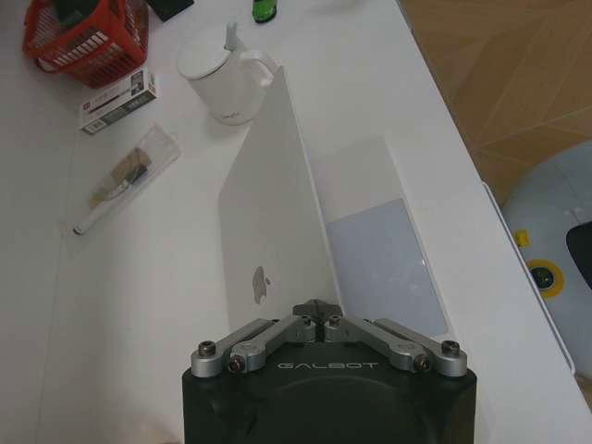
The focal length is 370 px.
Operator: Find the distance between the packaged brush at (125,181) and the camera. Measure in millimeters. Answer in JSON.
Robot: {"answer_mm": 531}
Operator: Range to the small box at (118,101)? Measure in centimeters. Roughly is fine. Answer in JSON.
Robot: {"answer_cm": 60}
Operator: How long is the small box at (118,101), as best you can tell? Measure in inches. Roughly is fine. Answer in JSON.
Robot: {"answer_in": 6}
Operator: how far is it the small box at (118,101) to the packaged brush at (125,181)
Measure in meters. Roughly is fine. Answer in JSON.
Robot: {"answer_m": 0.17}
